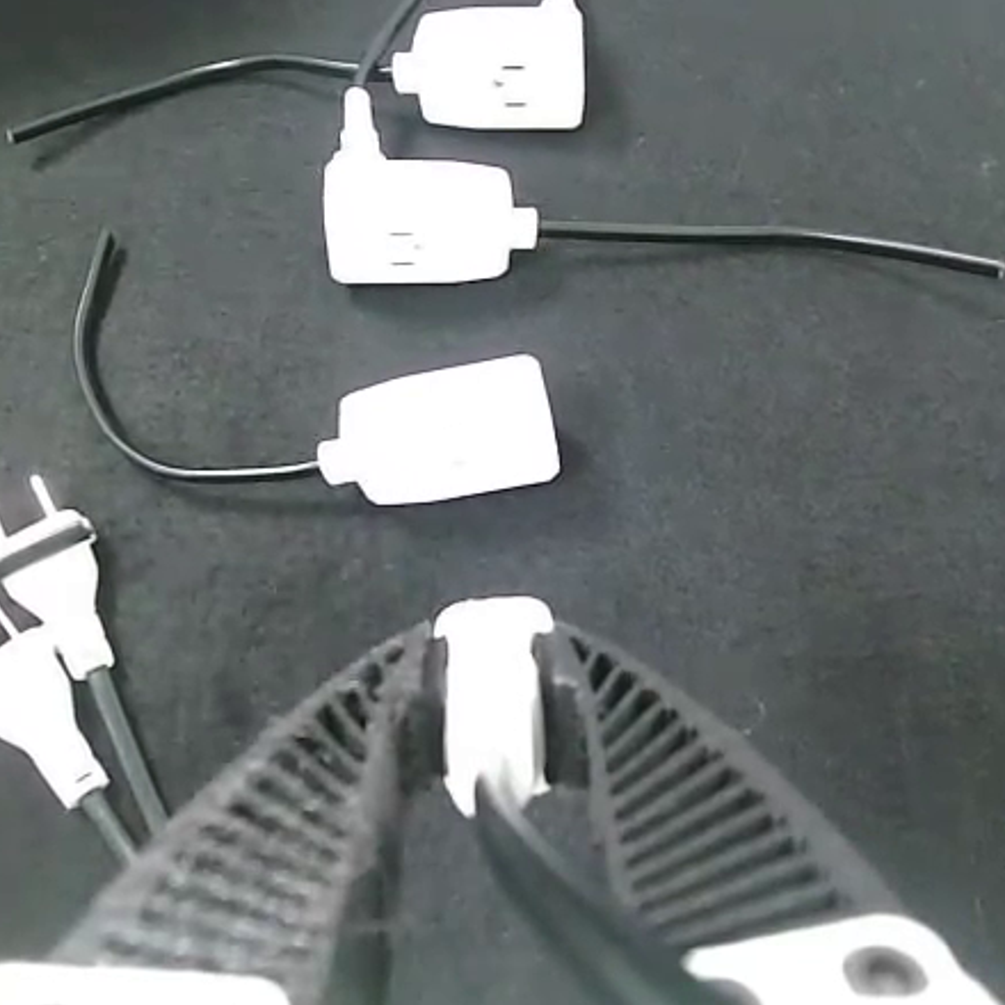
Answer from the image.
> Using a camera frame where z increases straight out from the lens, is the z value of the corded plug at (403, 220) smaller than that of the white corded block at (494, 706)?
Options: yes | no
no
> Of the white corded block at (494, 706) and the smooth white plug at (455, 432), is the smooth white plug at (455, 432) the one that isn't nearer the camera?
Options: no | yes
yes
